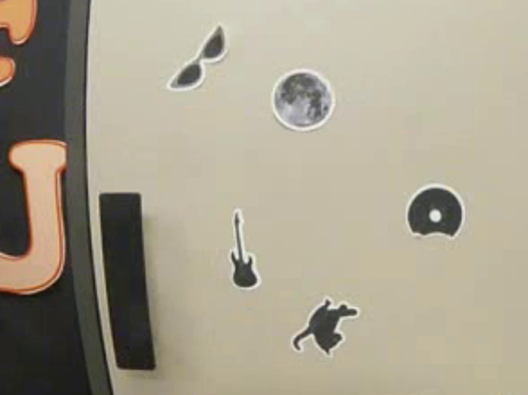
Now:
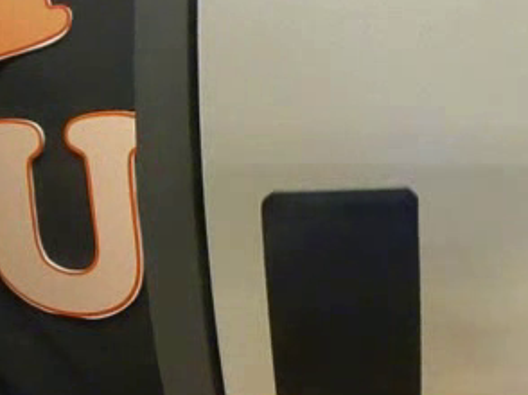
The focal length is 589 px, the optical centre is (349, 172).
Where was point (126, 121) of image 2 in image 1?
[56, 148]
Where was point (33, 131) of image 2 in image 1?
out of view
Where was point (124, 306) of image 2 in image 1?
[51, 283]
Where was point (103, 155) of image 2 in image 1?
[37, 172]
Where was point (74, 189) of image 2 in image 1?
[15, 196]
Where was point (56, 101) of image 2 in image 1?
[3, 130]
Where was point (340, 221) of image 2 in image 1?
[123, 202]
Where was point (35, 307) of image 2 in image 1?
out of view
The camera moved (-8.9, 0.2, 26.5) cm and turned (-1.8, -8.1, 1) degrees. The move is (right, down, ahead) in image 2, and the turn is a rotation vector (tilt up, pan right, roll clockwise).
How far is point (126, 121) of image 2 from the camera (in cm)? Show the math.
In image 1: (56, 148)
Lens distortion: too large to triangulate
Depth ≈ 65.7 cm
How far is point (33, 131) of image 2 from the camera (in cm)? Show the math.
In image 1: out of view, so can't triangulate
Depth ≈ 68.0 cm
